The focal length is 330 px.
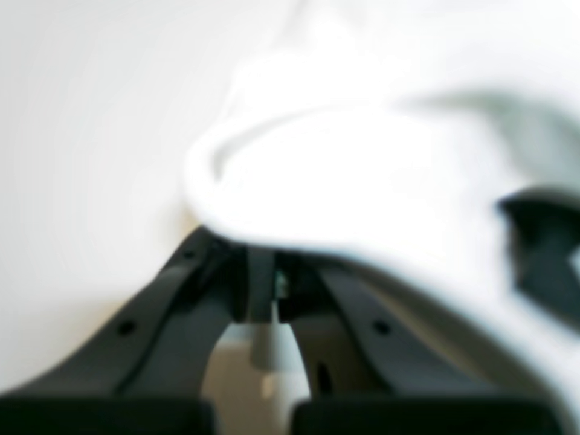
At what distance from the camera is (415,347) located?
6.2 cm

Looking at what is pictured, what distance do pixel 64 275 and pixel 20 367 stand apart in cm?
4.1

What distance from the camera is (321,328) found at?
0.081 m

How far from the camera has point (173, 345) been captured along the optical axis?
0.067 meters

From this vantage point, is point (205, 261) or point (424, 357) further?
point (205, 261)

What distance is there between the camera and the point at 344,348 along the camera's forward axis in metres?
0.068

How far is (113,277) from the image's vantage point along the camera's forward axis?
0.404 feet

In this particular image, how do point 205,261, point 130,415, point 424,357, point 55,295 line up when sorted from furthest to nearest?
point 55,295, point 205,261, point 424,357, point 130,415

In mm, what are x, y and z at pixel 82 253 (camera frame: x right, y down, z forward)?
(-82, 14, 122)

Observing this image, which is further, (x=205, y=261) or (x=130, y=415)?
(x=205, y=261)

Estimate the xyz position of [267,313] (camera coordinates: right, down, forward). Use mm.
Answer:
(-7, 31, 104)

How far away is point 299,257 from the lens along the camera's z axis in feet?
0.304

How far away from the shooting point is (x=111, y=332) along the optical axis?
0.194 ft

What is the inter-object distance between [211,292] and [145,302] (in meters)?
0.021

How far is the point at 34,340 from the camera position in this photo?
0.393 ft

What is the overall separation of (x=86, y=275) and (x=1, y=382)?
0.187ft

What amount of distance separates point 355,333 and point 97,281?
0.347 feet

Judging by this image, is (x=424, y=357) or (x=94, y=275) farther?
(x=94, y=275)

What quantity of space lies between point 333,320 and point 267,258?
0.104ft

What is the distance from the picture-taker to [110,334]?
5.9 cm

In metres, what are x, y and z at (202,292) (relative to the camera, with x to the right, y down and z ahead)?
(-0.022, 0.019, 0.081)

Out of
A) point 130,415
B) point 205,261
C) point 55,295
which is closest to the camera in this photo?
point 130,415

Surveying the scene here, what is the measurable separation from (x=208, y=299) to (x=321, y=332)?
0.030m
